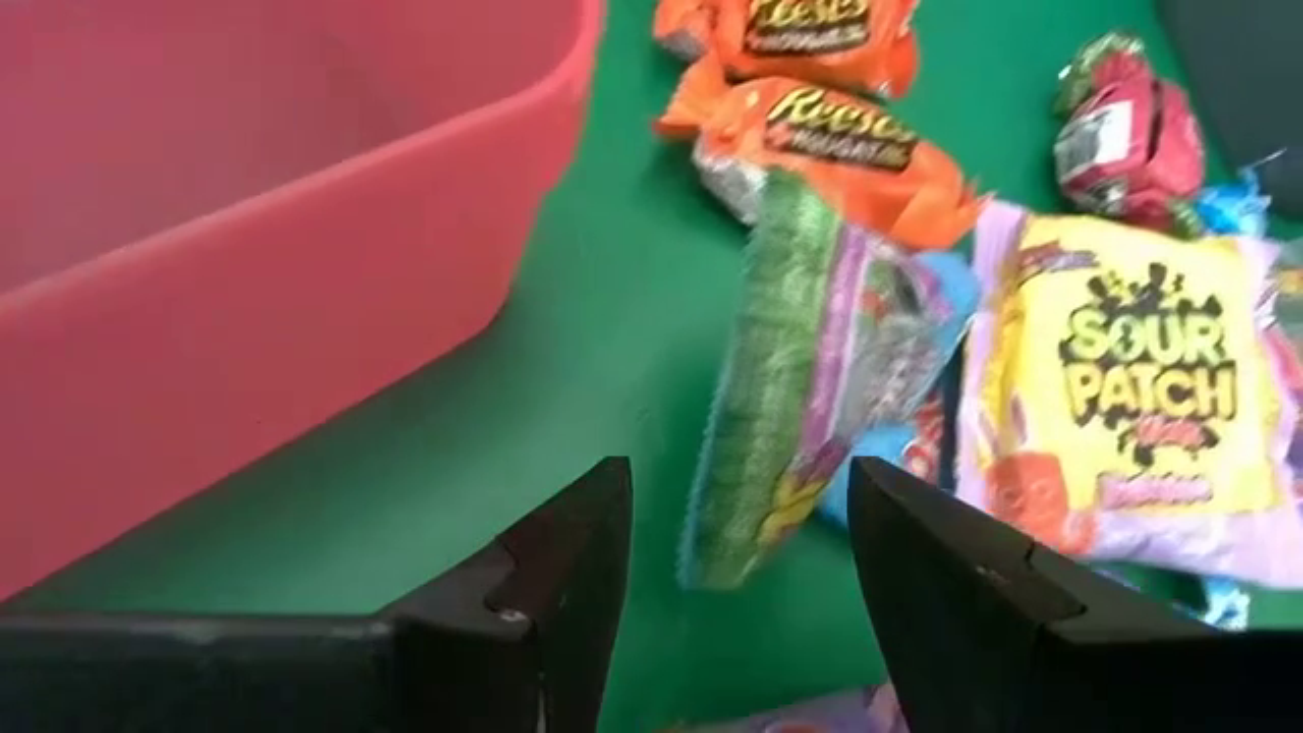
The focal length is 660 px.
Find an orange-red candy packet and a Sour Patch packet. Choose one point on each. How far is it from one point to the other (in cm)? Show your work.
Orange-red candy packet: pixel (766, 123), depth: about 14.0 cm
Sour Patch packet: pixel (1128, 410), depth: about 13.3 cm
Gap in the image plane: about 9.5 cm
Depth gap = 14.0 - 13.3 = 0.7 cm
Straight-line distance = sqrt(gap in the image plane^2 + depth gap^2) = sqrt(9.5^2 + 0.7^2) = 9.5 cm
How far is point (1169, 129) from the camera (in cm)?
16.0
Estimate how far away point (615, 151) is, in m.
0.15
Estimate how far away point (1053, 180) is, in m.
0.18
